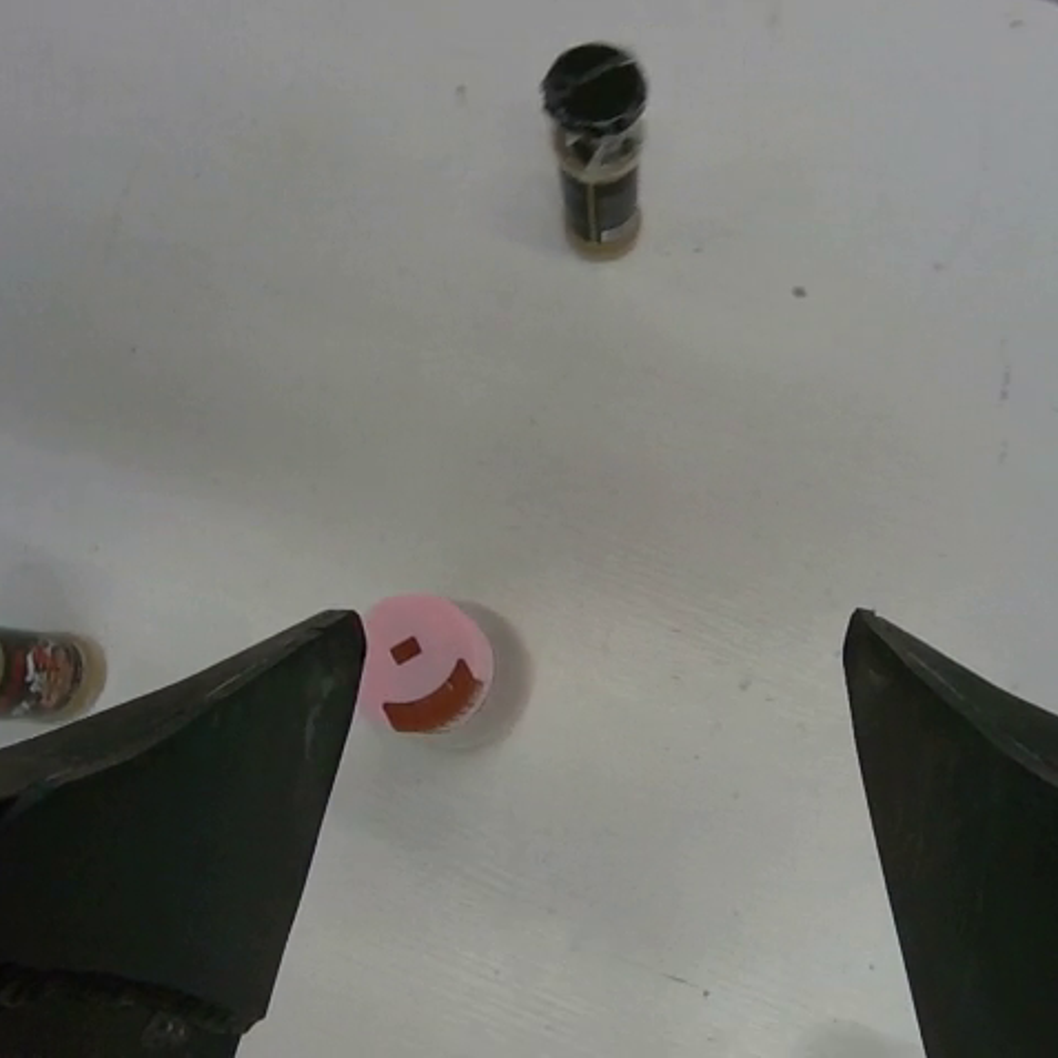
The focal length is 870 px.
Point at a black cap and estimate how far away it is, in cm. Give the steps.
Location: (595, 83)
Edges: (542, 90), (646, 90)
Size in the image = 646 - 542 = 104 px
Physical size ~ 4.1 cm
Depth = focal length * physical size / size in the image = 870 * 4.1 / 104 = 34.3 cm
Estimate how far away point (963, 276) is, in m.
0.44
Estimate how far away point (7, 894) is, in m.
0.07
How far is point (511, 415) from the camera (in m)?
0.42
